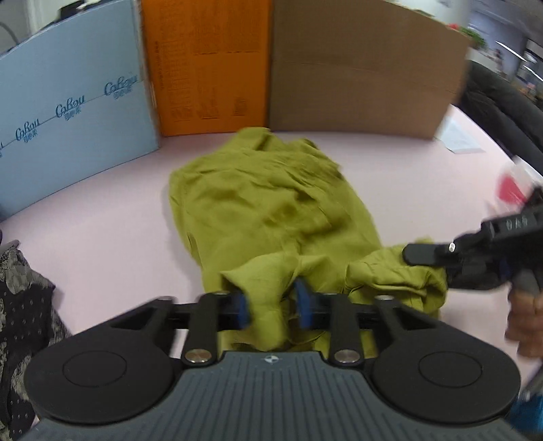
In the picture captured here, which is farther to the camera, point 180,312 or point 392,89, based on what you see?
point 392,89

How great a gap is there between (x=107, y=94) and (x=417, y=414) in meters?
0.44

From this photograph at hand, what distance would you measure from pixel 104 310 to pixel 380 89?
22.28 inches

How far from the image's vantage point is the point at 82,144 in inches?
12.27

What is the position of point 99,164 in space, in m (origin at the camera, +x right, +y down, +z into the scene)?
(-0.309, -0.112, 0.360)

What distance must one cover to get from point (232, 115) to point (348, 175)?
0.756 feet

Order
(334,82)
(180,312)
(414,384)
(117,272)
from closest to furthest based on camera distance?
1. (414,384)
2. (180,312)
3. (117,272)
4. (334,82)

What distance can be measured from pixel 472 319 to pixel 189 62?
22.58 inches

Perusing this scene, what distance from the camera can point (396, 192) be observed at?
38.4 centimetres

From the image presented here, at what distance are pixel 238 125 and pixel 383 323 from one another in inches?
17.11

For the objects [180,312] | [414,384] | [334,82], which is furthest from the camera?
[334,82]

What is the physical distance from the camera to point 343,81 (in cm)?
38.7

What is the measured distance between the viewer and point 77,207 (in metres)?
0.31

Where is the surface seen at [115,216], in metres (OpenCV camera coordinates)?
(-0.228, -0.016, 0.311)

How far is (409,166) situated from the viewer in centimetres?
43.3

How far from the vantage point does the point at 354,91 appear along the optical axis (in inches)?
15.98

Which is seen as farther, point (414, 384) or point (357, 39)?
point (357, 39)

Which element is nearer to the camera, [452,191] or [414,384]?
[414,384]

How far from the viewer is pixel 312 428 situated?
40mm

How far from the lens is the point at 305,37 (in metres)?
0.31

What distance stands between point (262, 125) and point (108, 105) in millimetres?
278

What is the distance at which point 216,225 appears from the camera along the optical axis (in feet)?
0.75

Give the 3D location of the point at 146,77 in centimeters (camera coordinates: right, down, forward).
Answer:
(-19.3, -22.5, 29.5)
